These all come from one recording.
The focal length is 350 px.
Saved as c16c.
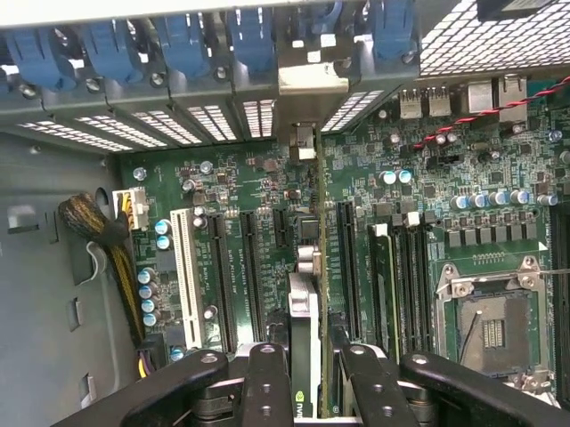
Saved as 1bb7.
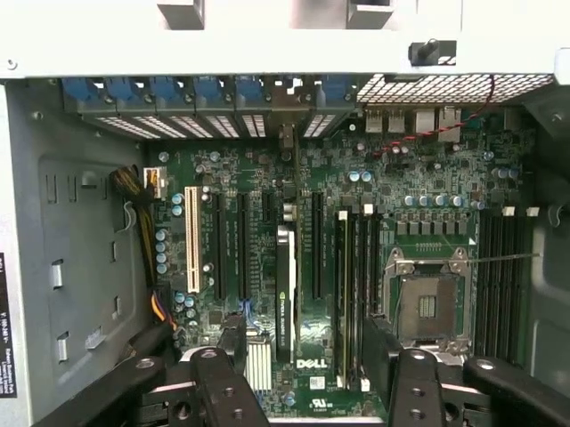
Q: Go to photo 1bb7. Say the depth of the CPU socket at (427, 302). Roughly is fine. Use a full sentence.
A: Relative to the camera, the CPU socket at (427, 302) sits at a depth of 30 centimetres.
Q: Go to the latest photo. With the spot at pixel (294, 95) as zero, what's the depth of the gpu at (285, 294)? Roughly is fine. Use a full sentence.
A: Along the optical axis, the gpu at (285, 294) is offset behind the spot at pixel (294, 95) by 5 centimetres.
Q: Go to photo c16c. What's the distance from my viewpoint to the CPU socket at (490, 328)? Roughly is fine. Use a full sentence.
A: The CPU socket at (490, 328) lies at roughly 23 centimetres from the camera.
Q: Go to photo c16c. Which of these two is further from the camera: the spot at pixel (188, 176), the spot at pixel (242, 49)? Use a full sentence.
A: Of the spot at pixel (188, 176) and the spot at pixel (242, 49), the more remote from the camera is the spot at pixel (188, 176).
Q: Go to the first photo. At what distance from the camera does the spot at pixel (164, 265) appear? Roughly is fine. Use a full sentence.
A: The spot at pixel (164, 265) is at a depth of 22 centimetres.
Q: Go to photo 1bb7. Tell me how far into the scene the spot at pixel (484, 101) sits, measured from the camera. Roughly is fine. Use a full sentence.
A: The distance between the lens and the spot at pixel (484, 101) is 25 centimetres.
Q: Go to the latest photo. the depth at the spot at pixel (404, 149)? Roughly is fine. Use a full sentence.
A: The camera's distance to the spot at pixel (404, 149) comes out to 28 centimetres.
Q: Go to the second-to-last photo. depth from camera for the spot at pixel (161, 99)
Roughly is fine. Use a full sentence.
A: The spot at pixel (161, 99) sits 11 centimetres from the camera.
